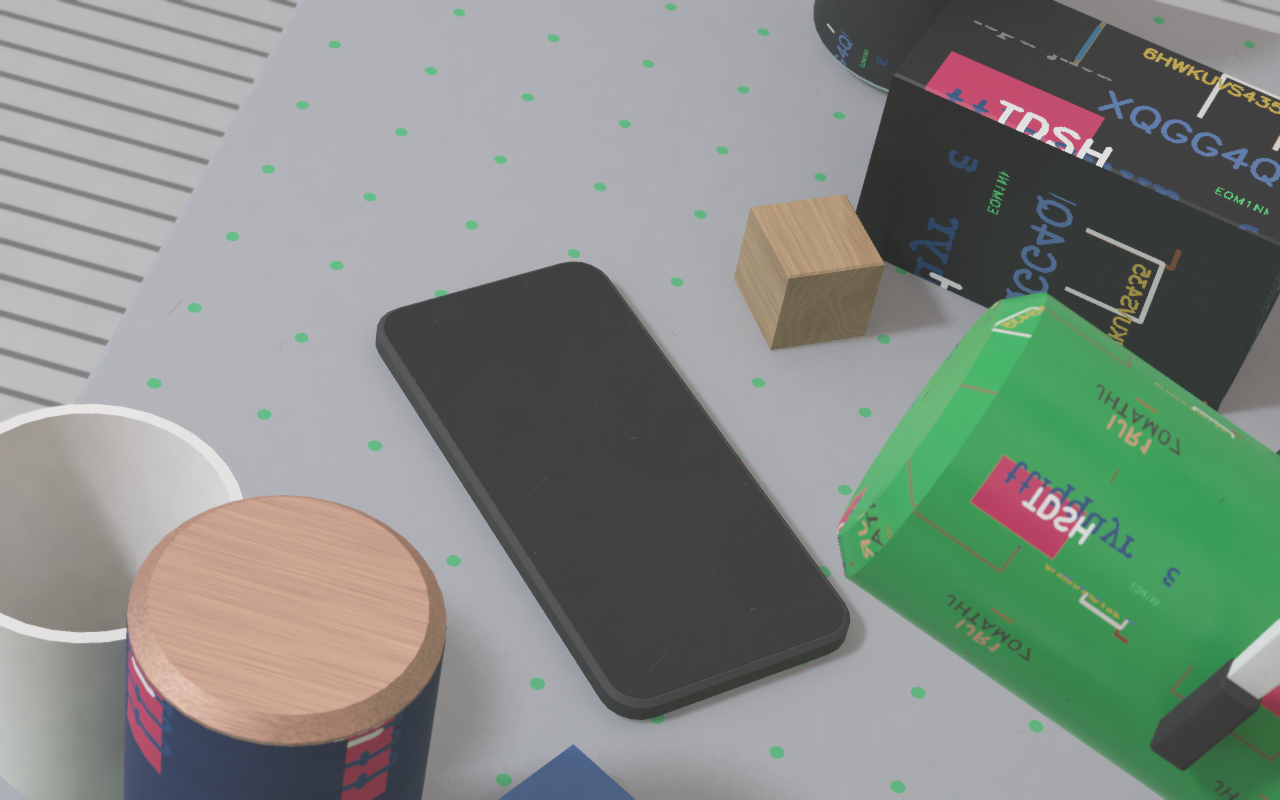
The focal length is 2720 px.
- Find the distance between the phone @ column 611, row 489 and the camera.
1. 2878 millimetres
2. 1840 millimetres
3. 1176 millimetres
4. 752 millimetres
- 4
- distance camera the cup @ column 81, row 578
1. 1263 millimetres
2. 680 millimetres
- 2
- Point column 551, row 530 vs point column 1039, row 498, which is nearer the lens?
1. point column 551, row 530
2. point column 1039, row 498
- 2
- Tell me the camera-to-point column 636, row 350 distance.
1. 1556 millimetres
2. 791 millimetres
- 2
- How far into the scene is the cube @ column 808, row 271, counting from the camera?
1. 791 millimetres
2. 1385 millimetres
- 1
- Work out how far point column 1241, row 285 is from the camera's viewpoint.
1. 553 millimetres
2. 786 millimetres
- 2
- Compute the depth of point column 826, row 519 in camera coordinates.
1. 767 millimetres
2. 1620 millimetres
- 1
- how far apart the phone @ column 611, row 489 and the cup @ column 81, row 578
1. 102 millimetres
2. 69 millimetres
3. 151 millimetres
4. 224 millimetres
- 3
